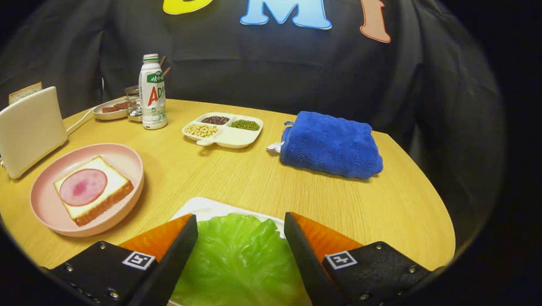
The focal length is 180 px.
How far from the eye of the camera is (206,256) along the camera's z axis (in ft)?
0.36

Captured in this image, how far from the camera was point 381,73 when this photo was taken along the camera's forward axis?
1.902ft

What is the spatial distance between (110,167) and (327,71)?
0.74 meters

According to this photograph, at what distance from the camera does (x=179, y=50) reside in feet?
1.90

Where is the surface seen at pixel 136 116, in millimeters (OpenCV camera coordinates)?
(-362, -115, 381)

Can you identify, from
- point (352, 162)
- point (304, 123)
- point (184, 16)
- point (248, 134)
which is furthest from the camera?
point (184, 16)

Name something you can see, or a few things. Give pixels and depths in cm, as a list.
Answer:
- white tray (209, 209): 18.6 cm
- bread (93, 189): 14.2 cm

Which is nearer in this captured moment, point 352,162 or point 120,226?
point 120,226

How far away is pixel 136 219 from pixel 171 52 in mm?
782

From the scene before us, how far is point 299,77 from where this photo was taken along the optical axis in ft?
2.09

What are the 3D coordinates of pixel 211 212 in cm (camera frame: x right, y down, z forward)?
(-6.4, 7.6, 18.4)

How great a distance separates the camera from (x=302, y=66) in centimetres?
61.1

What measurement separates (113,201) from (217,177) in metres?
0.16

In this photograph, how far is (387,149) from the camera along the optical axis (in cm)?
43.8

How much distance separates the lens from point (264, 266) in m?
0.11

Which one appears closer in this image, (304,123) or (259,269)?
(259,269)

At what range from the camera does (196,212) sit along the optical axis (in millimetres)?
180

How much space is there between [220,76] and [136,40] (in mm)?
530
